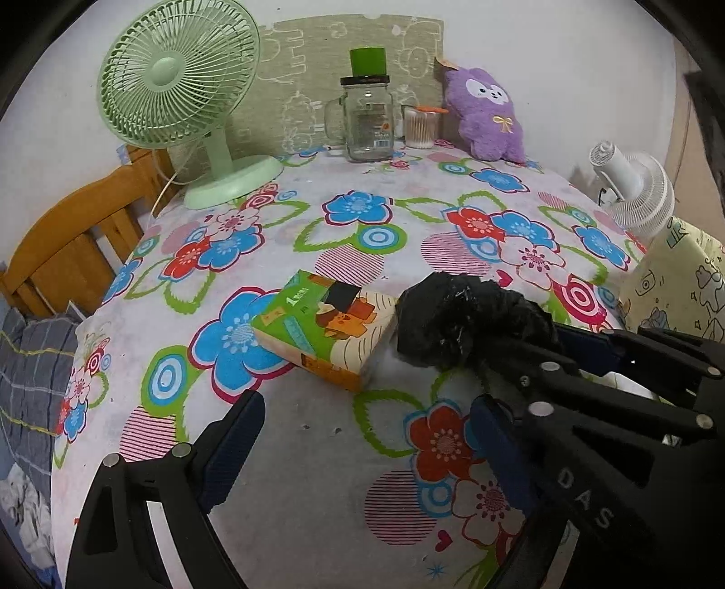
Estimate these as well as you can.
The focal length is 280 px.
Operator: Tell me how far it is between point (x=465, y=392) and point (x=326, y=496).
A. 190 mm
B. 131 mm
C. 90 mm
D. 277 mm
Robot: C
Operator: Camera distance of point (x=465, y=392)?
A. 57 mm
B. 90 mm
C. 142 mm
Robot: C
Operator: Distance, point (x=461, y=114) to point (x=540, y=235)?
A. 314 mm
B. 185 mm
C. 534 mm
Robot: A
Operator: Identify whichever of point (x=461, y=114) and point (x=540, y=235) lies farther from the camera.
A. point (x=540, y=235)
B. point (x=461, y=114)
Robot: B
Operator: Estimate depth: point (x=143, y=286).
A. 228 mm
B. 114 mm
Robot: A
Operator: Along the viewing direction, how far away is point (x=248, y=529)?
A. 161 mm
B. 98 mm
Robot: B
